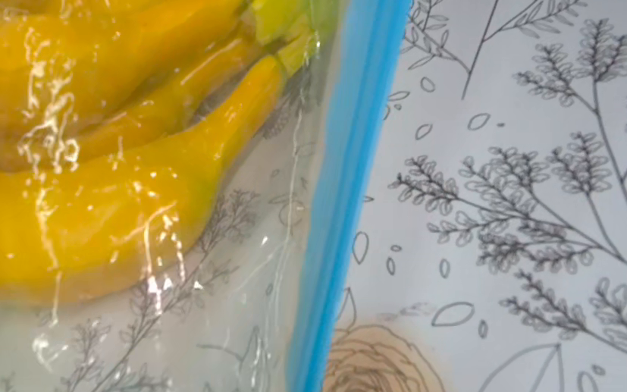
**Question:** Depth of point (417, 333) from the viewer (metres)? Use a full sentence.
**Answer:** The image puts point (417, 333) at a depth of 0.119 metres.

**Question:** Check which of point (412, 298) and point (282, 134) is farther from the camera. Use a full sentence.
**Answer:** Of point (412, 298) and point (282, 134), the more remote from the camera is point (282, 134).

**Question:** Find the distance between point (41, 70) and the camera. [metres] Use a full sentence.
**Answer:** Measured from the camera, point (41, 70) is 0.121 metres away.

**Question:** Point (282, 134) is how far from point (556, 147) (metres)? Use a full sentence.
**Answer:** In the real scene, point (556, 147) and point (282, 134) are separated by 0.075 metres, point to point.

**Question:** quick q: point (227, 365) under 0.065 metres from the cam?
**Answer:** no

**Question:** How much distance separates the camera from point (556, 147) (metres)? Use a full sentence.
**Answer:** The estimated depth of point (556, 147) from the camera is 0.142 metres.

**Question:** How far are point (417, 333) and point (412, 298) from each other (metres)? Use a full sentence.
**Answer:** Measured in 3D, the distance from point (417, 333) to point (412, 298) is 0.008 metres.

